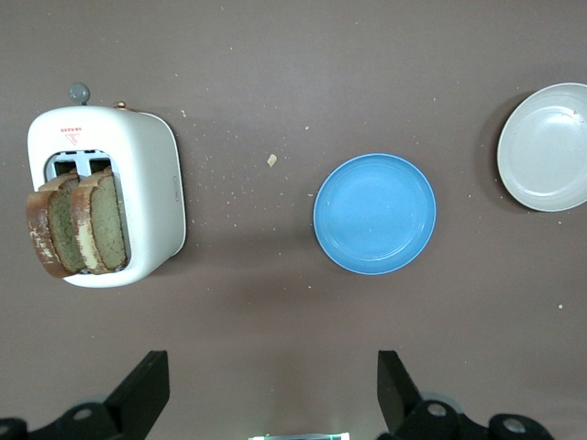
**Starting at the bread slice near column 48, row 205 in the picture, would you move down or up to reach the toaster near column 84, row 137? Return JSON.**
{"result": "up"}

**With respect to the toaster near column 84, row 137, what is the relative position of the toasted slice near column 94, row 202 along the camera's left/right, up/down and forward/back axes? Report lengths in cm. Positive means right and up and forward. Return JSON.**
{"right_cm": 3.3, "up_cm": -7.6, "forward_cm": -3.7}

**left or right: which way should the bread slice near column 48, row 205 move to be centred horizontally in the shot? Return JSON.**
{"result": "right"}

